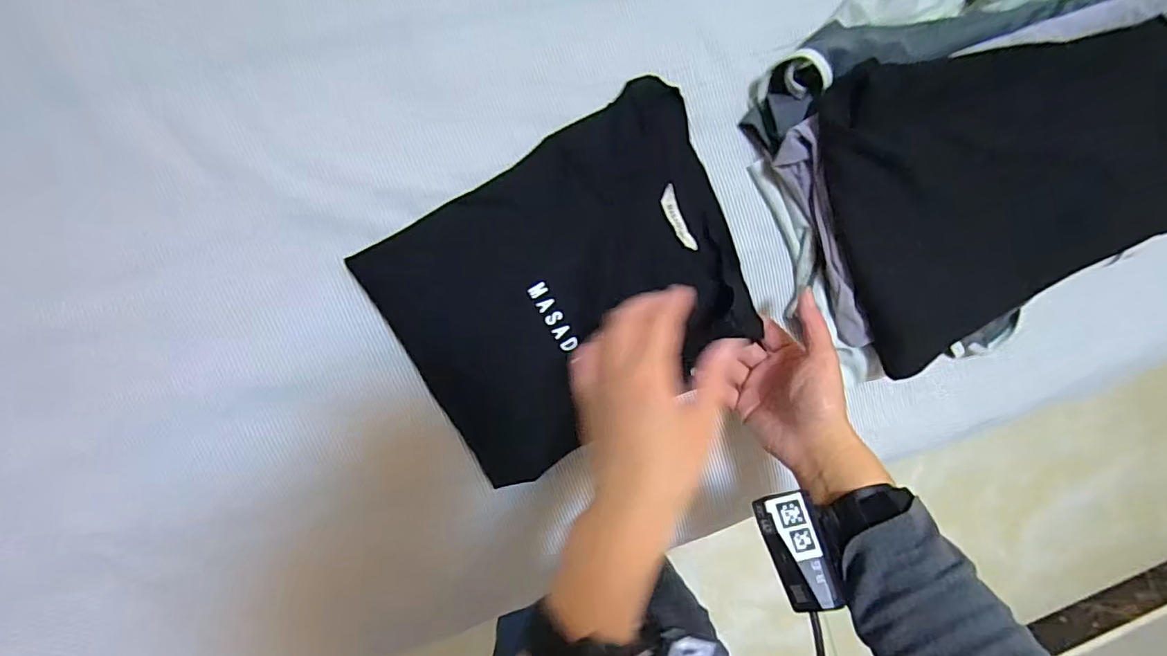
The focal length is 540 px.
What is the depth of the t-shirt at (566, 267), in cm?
41.1
